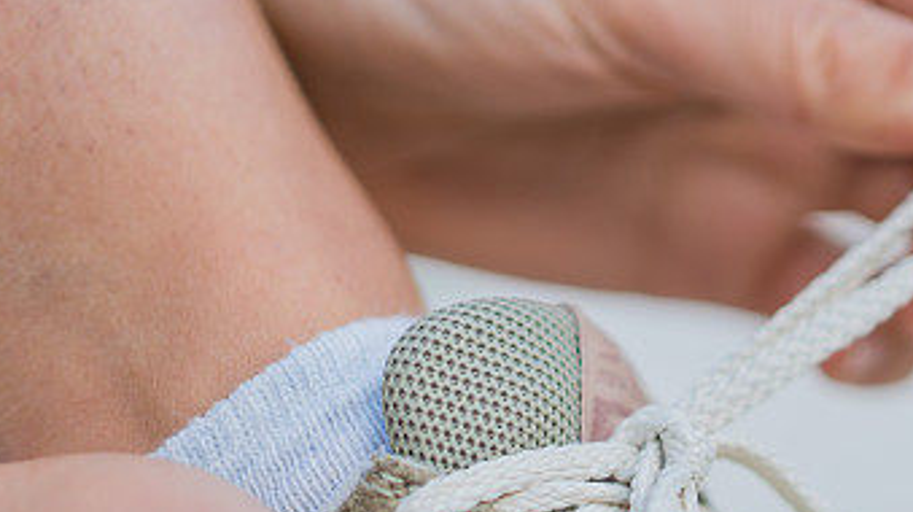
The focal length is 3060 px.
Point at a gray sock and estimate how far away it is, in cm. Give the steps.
Position in the image: (300, 424)
Opposite edges: (227, 481), (410, 324)
Size in pixels = sqrt((410 - 227)^2 + (481 - 324)^2) = 241 px
Physical size: about 4.4 cm
Depth = focal length * physical size / size in pixels = 3060 * 4.4 / 241 = 55.9 cm
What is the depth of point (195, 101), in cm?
59.7
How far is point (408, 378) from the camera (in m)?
0.558
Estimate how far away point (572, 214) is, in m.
0.808
